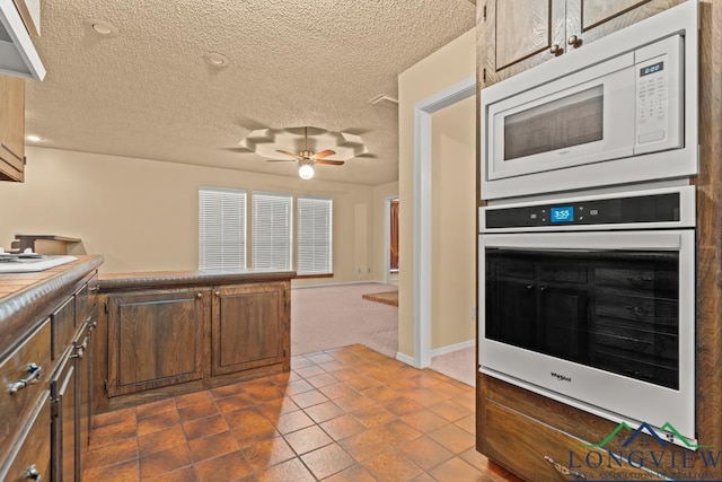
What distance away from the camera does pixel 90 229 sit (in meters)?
6.38

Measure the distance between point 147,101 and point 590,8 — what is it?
4.24 m

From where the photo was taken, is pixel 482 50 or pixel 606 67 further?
pixel 482 50

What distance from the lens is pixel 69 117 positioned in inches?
179

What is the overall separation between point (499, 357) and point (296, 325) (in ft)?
11.3

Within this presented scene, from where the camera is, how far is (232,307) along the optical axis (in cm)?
263

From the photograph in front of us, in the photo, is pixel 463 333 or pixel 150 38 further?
pixel 463 333

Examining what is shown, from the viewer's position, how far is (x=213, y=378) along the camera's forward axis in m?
2.60

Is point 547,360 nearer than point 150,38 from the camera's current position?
Yes

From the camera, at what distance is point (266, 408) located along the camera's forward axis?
2.31 metres

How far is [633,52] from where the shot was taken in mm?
1137

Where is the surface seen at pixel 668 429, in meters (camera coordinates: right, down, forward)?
(0.89, 0.55, 1.07)

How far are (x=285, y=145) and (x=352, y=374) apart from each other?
410 centimetres

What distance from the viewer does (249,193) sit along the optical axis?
790cm

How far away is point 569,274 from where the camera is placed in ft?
4.36

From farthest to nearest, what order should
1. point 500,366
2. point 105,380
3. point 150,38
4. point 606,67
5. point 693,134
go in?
point 150,38
point 105,380
point 500,366
point 606,67
point 693,134

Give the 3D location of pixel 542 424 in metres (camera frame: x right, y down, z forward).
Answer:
(0.70, 0.71, 1.42)

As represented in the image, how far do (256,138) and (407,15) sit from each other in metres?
3.52

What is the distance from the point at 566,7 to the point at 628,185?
2.33ft

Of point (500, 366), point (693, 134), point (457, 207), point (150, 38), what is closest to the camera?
point (693, 134)

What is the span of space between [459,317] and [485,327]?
2.10 m

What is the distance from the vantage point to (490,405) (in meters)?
1.62

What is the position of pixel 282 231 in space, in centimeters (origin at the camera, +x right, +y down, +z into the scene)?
(-178, -21, 836)
